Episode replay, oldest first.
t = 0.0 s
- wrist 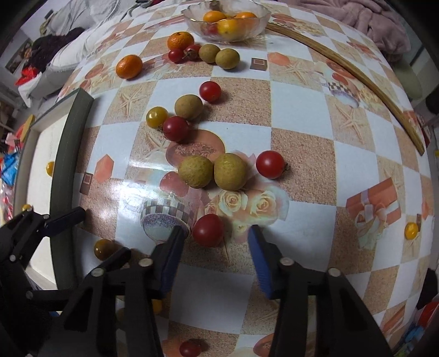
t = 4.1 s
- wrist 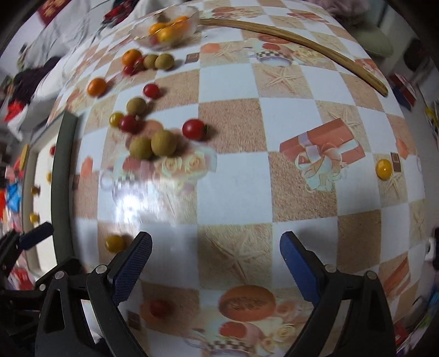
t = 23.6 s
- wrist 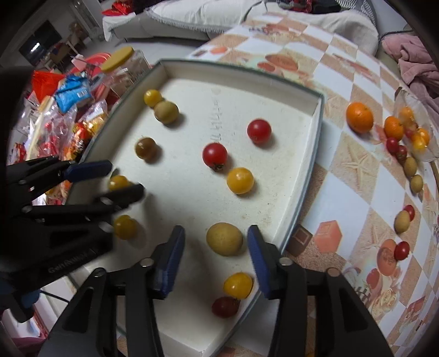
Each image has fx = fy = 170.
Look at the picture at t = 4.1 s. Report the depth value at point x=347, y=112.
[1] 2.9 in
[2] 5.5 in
[2] 5.5 in
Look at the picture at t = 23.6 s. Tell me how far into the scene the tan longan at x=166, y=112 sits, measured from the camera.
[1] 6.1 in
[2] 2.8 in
[1] 6.1 in
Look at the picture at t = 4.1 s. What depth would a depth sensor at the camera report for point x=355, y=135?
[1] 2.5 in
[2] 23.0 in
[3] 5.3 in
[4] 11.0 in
[3] 5.3 in
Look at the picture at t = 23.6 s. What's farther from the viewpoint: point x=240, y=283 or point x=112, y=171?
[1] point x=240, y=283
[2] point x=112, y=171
[2] point x=112, y=171
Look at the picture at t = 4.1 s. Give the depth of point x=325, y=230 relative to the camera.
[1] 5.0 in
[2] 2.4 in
[1] 5.0 in
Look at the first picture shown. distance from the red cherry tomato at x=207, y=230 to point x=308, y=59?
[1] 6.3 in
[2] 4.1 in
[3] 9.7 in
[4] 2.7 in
[3] 9.7 in
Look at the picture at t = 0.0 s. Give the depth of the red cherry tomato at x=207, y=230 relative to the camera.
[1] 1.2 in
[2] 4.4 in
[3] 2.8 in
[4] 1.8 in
[2] 4.4 in
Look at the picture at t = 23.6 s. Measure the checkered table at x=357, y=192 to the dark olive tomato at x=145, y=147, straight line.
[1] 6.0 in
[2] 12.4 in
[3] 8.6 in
[3] 8.6 in
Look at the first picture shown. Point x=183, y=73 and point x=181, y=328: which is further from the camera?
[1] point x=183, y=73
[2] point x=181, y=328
[1] point x=183, y=73
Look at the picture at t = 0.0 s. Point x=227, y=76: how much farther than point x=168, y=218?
0.9 in
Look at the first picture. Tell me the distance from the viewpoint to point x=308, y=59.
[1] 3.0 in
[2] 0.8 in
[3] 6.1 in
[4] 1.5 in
[3] 6.1 in
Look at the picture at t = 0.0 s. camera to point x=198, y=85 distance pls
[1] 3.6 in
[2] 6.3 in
[2] 6.3 in
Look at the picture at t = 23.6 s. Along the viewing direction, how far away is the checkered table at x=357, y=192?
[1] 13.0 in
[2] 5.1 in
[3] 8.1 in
[2] 5.1 in
